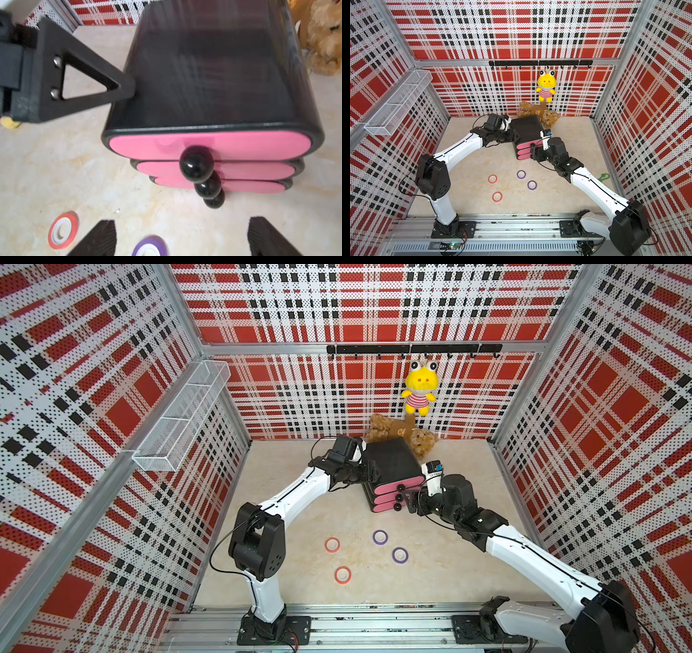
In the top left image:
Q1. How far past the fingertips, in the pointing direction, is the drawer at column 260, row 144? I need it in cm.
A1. around 6.9 centimeters

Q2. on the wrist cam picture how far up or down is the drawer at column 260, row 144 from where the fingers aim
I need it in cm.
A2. up: 0.5 centimeters

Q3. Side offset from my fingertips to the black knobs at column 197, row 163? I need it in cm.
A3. right: 1.4 centimeters

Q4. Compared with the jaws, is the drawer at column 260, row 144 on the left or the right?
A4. right

